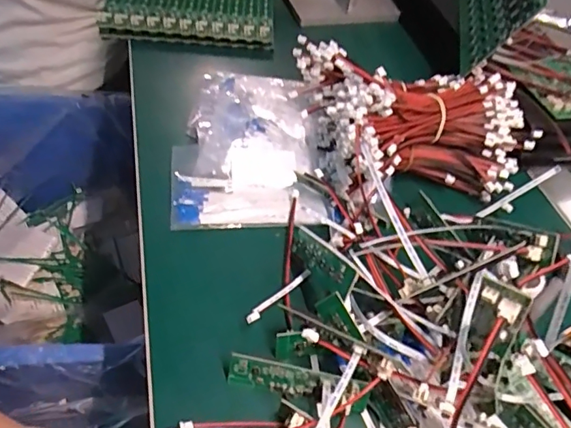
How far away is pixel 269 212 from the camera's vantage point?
0.38 m

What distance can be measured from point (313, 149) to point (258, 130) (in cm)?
5.1

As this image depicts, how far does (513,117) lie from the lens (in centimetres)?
40.8

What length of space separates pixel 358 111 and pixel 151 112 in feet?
0.67

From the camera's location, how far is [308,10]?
589mm

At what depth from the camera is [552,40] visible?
520 mm

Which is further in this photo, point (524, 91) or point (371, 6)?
point (371, 6)

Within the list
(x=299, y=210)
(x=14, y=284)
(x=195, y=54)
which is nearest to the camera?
(x=299, y=210)

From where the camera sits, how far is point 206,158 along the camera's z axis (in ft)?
1.31

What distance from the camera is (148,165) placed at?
0.40 meters

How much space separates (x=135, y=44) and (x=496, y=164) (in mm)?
374

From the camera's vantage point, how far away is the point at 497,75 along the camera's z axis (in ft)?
1.37

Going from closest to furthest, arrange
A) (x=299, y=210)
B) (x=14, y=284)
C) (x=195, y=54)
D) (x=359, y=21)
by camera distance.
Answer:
1. (x=299, y=210)
2. (x=195, y=54)
3. (x=359, y=21)
4. (x=14, y=284)

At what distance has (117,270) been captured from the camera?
0.70 meters

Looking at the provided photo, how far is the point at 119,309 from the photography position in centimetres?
66.6

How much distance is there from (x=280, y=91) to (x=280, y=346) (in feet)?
0.78

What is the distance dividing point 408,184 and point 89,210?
52.2cm

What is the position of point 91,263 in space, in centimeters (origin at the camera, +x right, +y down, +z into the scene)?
(-28.4, 7.2, 70.4)

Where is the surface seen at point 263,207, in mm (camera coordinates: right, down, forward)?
(-18, -5, 383)

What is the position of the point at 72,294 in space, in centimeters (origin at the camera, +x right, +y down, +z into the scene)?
(-31.0, 11.7, 70.0)

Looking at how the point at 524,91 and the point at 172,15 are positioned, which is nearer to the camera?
the point at 524,91

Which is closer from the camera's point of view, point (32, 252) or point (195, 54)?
point (195, 54)

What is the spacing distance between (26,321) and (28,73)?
1.146 feet
